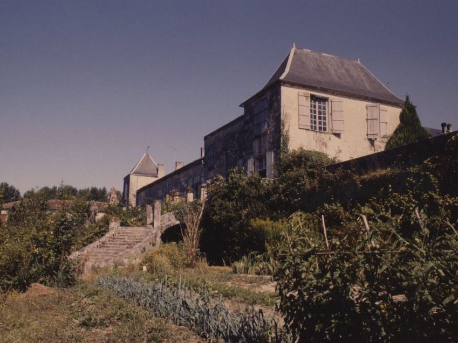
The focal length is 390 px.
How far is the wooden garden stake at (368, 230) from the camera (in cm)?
341.7
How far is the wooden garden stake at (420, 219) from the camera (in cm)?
319.9
